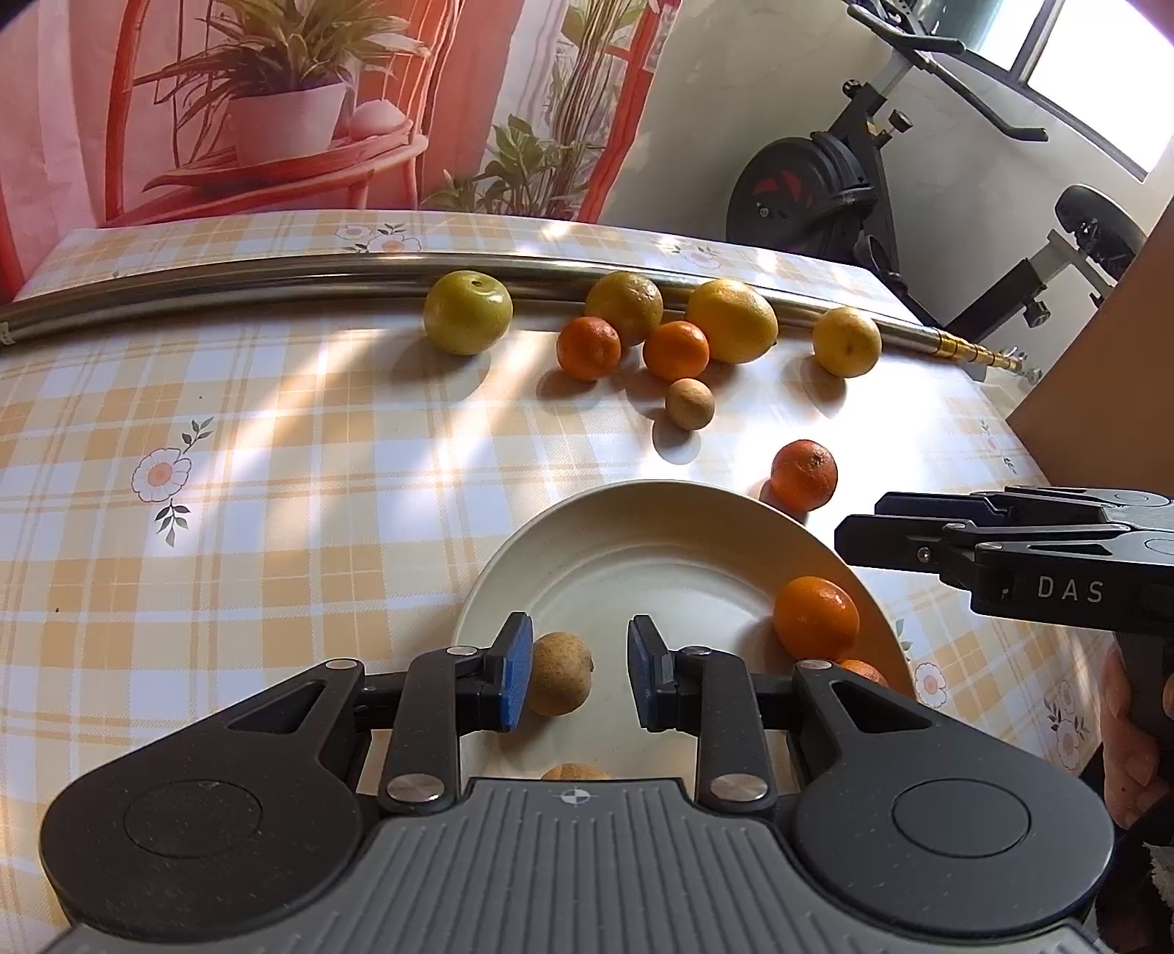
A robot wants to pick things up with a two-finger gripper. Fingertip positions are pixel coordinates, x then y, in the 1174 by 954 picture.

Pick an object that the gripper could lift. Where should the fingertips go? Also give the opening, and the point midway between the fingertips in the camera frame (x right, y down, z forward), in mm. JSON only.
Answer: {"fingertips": [[535, 352], [626, 360]], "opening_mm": 53, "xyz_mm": [3, -78, 300]}

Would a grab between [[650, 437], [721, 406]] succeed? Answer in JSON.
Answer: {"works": true}

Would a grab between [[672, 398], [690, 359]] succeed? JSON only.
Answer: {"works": false, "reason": "finger_hits_object"}

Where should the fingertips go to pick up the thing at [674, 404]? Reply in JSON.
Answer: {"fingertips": [[671, 379], [695, 454]]}

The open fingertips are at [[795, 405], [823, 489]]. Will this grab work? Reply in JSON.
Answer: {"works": false, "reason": "finger_hits_object"}

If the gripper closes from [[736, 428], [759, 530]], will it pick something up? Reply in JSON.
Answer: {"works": false, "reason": "misses"}

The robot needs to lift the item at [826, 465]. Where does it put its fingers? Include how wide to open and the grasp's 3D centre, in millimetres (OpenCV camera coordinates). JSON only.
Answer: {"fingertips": [[755, 451], [834, 522]], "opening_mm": 59, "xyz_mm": [118, -5, 281]}

